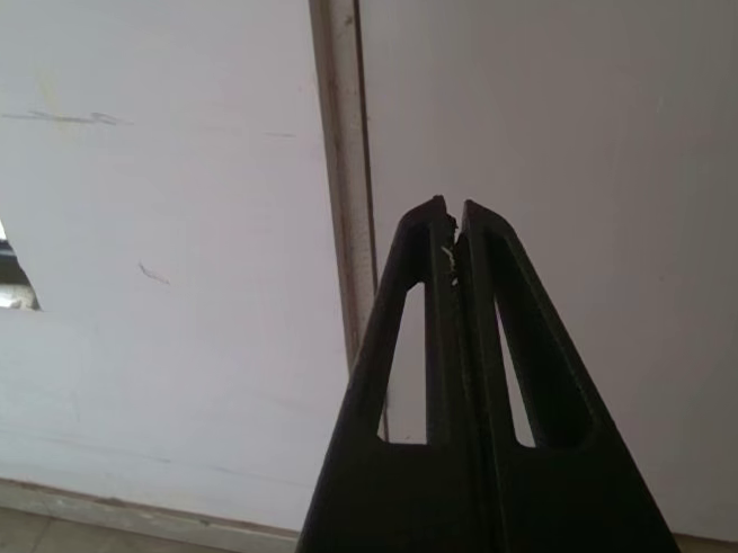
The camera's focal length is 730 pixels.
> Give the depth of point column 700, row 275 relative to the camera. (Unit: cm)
Relative to the camera, point column 700, row 275 sits at a depth of 71.9 cm.
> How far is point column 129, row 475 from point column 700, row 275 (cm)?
Going straight from point column 129, row 475 to point column 700, row 275 covers 89.8 cm.
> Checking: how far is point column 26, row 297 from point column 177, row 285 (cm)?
distance from point column 26, row 297 to point column 177, row 285 is roughly 23.2 cm
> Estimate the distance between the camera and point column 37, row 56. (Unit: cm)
The photo places point column 37, row 56 at a depth of 68.1 cm.
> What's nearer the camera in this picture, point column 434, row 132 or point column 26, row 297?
Comparing point column 434, row 132 with point column 26, row 297, the nearer to the camera is point column 434, row 132.
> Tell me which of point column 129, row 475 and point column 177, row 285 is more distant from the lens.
Between point column 129, row 475 and point column 177, row 285, the one lying at greater depth is point column 129, row 475.
